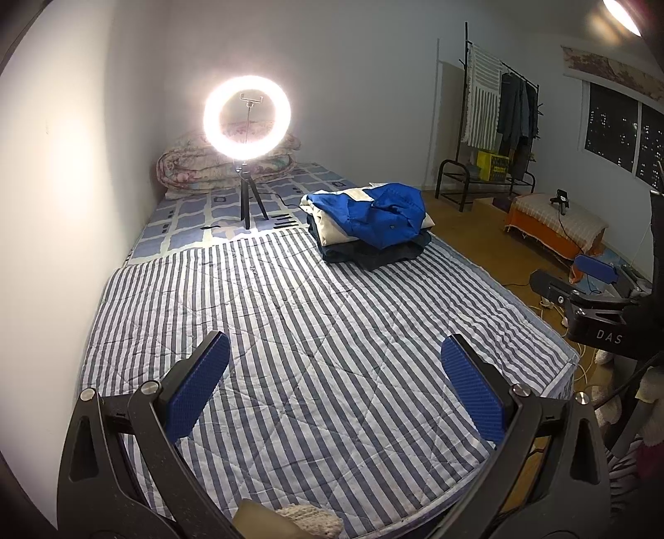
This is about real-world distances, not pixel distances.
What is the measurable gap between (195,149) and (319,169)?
2.525ft

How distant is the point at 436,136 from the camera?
2.07 m

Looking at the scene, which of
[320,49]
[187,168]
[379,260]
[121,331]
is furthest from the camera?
[320,49]

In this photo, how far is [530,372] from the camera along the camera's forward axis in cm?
33.0

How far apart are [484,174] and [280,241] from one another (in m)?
2.12

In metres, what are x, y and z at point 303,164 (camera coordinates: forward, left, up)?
(1.661, 0.193, 0.668)

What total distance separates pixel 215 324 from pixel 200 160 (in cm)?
94.9

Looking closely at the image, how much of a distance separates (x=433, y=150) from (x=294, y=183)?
1.60 metres

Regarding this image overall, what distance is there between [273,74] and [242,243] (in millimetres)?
1336

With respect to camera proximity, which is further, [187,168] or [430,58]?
[430,58]

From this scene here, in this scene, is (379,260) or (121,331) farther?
(379,260)

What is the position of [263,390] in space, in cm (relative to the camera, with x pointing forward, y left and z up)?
(33.3, 10.1, -19.0)

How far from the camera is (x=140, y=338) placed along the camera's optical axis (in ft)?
1.25

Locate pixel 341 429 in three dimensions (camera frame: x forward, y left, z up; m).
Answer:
(0.288, -0.012, -0.224)

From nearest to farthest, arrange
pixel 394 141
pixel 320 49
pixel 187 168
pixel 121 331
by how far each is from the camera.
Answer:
1. pixel 121 331
2. pixel 187 168
3. pixel 320 49
4. pixel 394 141

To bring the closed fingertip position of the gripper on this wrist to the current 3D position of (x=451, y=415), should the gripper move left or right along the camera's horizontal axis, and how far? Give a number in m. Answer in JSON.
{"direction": "right", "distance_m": 0.176}

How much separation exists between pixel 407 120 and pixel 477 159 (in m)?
0.76

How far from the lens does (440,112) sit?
6.386 ft

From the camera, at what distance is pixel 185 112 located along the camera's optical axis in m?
1.20

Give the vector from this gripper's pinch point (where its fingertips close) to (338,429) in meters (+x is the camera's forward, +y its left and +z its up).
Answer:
(0.156, -0.008, -0.189)

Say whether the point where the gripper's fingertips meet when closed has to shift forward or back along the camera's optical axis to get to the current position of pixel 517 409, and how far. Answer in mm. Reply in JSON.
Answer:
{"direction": "back", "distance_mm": 76}

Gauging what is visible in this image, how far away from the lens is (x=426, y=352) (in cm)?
39.9

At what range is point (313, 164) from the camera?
167.6 centimetres

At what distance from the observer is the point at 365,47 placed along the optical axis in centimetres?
141.3

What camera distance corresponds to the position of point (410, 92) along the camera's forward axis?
5.719ft

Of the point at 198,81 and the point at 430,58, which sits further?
the point at 430,58

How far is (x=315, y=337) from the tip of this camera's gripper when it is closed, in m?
0.31
